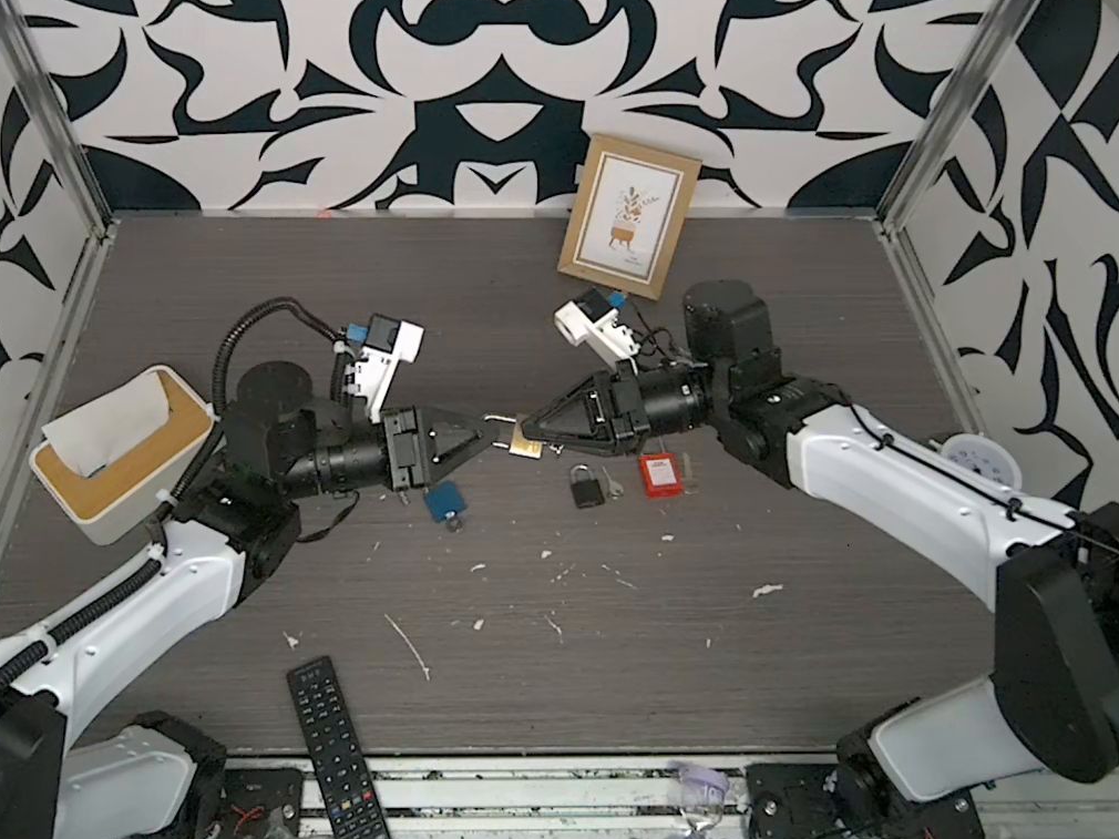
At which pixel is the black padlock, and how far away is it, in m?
(586, 489), 0.963 m
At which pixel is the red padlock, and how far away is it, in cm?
(660, 474), 96.1 cm
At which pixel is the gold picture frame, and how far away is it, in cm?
(629, 212), 111.8 cm
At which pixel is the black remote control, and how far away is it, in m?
(356, 816), 0.742 m
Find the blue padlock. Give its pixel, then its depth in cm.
(445, 501), 95.2 cm
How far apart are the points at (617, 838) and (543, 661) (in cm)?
16.4
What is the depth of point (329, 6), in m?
1.029
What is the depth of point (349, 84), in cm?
112.5
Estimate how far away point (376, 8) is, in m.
1.034
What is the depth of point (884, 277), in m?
1.220
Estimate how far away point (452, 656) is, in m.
0.851
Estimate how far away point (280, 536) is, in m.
0.632
